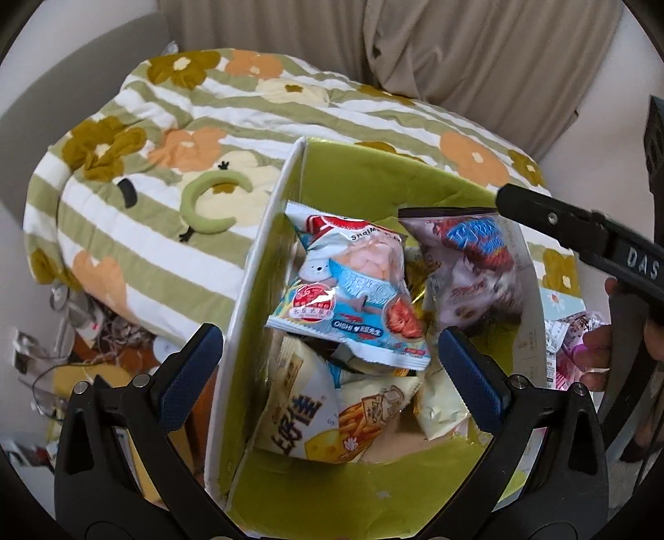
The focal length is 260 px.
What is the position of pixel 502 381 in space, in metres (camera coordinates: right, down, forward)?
(0.055, 0.040, 0.061)

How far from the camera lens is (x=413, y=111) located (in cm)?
85.6

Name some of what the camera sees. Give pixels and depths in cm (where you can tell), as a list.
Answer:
- green cardboard box (373, 178): 25.8 cm
- purple Sponge Crunch bag (469, 257)
- cheese snack bag (299, 411): 14.9 cm

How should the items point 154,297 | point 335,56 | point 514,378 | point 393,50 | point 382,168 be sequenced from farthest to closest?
1. point 335,56
2. point 393,50
3. point 154,297
4. point 382,168
5. point 514,378

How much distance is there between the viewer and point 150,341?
767mm

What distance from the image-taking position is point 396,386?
0.184 meters

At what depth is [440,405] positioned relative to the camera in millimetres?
185

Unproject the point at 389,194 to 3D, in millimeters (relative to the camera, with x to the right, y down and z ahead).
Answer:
(64, -69, 273)

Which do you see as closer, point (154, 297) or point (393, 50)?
point (154, 297)

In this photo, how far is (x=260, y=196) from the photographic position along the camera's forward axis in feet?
1.957

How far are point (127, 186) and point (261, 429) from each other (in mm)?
706

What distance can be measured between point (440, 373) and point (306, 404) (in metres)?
0.128

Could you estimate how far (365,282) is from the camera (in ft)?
0.537

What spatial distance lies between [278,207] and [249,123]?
0.657m

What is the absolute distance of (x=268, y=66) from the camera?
31.56 inches

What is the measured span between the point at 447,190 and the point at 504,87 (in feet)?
3.867

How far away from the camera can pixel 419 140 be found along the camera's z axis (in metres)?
0.773

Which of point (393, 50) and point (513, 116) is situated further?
point (513, 116)
